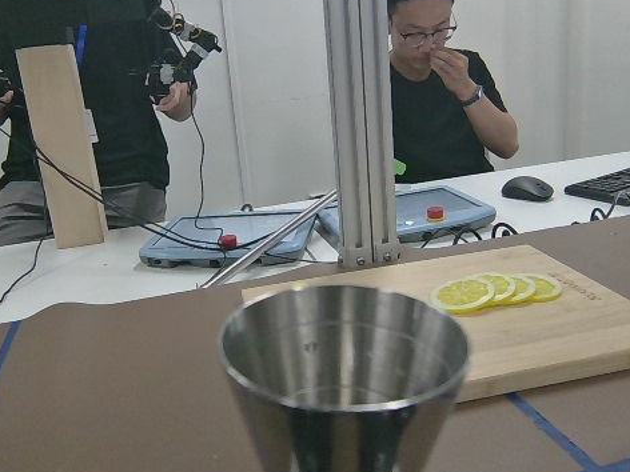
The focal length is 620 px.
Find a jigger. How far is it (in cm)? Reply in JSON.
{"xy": [347, 374], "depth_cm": 14.4}
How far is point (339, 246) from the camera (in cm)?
72.2
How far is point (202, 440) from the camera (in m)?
0.439
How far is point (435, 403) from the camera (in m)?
0.104
